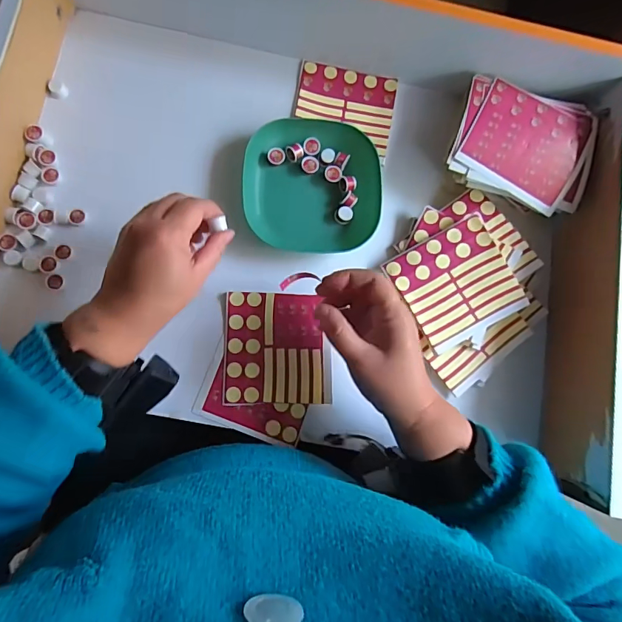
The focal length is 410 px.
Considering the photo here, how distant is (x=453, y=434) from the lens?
330mm

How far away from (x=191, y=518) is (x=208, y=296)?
0.692ft

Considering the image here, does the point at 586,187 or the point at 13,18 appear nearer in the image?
the point at 13,18

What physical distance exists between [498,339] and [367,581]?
11.32 inches

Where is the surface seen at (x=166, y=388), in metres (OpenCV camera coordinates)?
(-0.113, 0.059, 0.315)

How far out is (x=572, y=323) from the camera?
0.434m

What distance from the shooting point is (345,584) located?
22.4cm

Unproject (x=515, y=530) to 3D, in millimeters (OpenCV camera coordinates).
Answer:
(134, 145, 308)

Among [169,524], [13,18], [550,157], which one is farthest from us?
[550,157]

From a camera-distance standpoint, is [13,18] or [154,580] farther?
[13,18]

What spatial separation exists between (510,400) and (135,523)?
0.366 metres

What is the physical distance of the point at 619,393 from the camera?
38.3 centimetres

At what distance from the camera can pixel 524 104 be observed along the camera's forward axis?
419mm

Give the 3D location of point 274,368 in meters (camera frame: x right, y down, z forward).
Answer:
(-0.038, 0.054, 0.403)

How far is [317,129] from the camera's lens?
416 mm

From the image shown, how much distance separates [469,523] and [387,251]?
0.799 feet

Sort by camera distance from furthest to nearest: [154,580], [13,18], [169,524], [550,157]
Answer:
[550,157] → [13,18] → [169,524] → [154,580]

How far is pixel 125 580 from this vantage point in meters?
0.197

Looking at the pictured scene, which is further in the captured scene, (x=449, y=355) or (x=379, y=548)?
(x=449, y=355)

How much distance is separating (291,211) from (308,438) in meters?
0.223

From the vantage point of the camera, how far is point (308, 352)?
0.410m

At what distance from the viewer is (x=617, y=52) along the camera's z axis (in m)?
0.406

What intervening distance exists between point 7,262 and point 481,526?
0.441 metres
